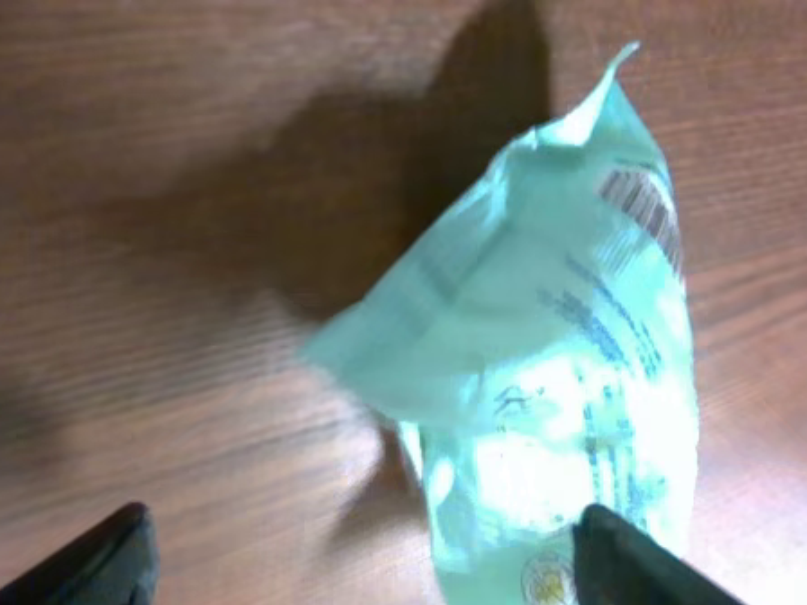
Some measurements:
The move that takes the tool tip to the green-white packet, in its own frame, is 1.0 inches right, 1.1 inches up and 0.6 inches forward.
